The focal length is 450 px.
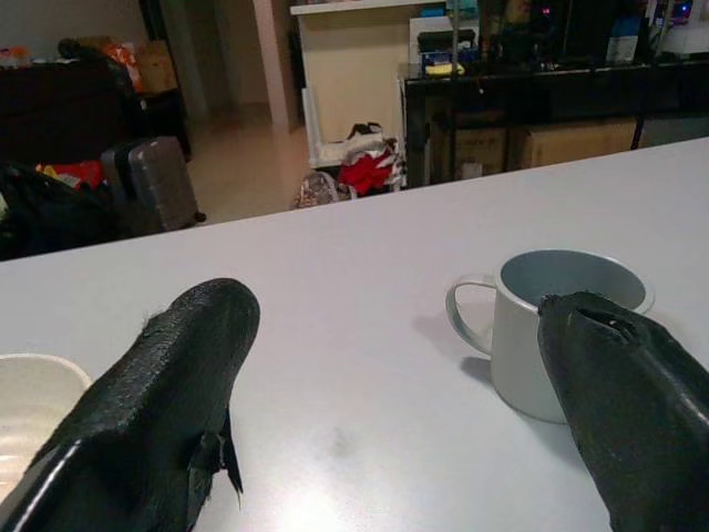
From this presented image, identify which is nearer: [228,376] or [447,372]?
[228,376]

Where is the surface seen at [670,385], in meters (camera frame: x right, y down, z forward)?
(0.044, 0.017, 0.062)

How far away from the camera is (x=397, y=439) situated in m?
0.262

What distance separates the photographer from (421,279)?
1.324 feet

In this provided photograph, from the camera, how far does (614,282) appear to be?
0.869ft

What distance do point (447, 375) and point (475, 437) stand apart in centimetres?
5.0

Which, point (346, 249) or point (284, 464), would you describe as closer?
point (284, 464)

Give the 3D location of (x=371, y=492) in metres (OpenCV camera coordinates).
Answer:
(0.007, 0.118, 0.234)

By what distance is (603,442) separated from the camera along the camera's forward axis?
75mm

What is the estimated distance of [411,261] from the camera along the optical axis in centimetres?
43.6

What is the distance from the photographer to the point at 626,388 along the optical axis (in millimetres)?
69

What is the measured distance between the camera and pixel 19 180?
1154 mm

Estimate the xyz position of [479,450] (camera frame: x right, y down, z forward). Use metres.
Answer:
(0.068, 0.103, 0.252)

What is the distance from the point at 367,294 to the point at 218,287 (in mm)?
293

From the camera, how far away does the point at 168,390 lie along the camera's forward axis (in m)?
0.062

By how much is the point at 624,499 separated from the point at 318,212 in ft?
1.664

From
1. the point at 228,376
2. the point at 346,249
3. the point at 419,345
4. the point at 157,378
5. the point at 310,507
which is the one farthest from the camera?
the point at 346,249

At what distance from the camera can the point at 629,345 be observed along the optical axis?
0.071 m

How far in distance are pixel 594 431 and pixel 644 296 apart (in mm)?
196

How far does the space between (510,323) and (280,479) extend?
150mm

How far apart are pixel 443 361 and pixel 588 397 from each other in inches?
9.43

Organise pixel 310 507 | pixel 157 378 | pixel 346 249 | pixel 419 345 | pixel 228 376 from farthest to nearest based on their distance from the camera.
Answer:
pixel 346 249
pixel 419 345
pixel 310 507
pixel 228 376
pixel 157 378

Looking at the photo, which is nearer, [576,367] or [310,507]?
[576,367]
